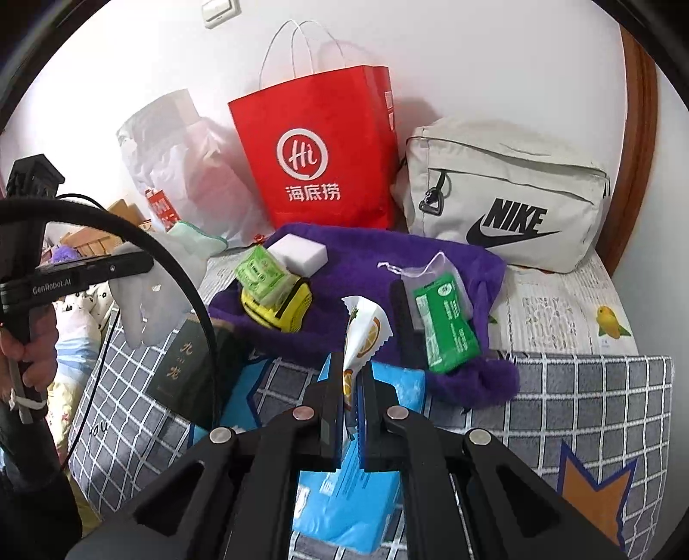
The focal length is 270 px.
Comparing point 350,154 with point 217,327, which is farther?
point 350,154

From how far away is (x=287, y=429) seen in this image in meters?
0.07

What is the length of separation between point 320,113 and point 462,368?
350mm

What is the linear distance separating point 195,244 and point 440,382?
26.5 cm

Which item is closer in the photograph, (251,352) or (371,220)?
(251,352)

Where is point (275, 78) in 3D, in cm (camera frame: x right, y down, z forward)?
(-14.4, -41.5, 37.4)

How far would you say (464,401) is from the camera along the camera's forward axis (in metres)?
0.22

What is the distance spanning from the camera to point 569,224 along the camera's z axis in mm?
273

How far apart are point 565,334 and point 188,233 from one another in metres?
0.45

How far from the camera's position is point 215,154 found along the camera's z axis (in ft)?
1.31

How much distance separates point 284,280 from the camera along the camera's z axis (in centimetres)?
31.5

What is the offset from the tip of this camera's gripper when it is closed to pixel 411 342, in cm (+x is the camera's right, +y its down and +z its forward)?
(6.6, 1.7, 15.1)

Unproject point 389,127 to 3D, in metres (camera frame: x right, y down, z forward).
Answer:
(0.061, -0.252, 0.345)

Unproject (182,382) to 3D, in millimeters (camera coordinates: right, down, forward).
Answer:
(-173, 93, 223)

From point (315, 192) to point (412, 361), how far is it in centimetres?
29.0

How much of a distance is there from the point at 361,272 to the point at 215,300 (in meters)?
0.21

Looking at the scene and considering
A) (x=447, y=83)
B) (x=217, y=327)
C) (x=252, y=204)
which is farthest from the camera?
(x=252, y=204)

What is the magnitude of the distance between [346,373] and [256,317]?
0.858ft

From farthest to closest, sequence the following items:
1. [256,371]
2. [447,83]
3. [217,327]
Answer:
[447,83] → [256,371] → [217,327]

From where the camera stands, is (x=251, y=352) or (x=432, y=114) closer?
(x=251, y=352)

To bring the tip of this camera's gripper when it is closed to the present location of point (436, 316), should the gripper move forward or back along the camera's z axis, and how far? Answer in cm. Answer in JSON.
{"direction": "forward", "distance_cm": 15.5}

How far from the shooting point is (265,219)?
49.7 cm

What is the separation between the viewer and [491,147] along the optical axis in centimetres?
28.2

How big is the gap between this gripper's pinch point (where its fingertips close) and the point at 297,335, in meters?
0.15

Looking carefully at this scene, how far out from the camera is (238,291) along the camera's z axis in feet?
1.16

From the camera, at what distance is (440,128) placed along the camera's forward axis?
300 millimetres

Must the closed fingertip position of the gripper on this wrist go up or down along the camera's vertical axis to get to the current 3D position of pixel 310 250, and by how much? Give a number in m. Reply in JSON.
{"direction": "up", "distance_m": 0.098}
